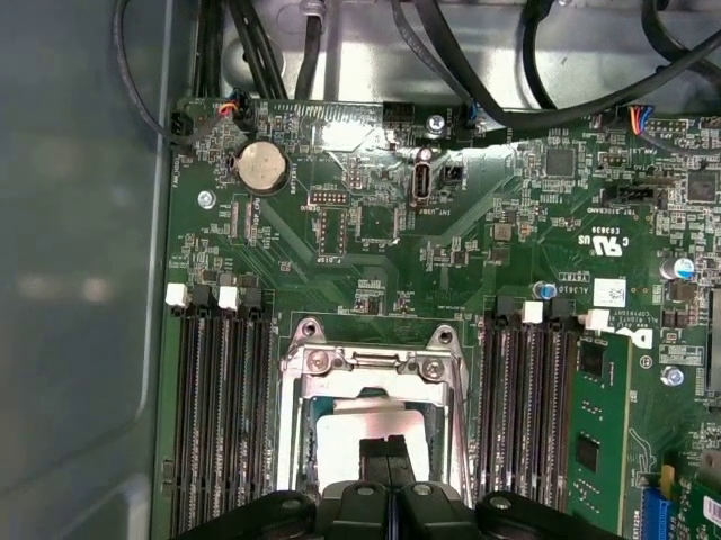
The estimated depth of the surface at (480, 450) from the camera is 18 centimetres.
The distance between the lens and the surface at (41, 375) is 12 centimetres.
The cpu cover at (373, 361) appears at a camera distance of 18 centimetres.
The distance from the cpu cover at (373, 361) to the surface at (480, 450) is 6 centimetres.
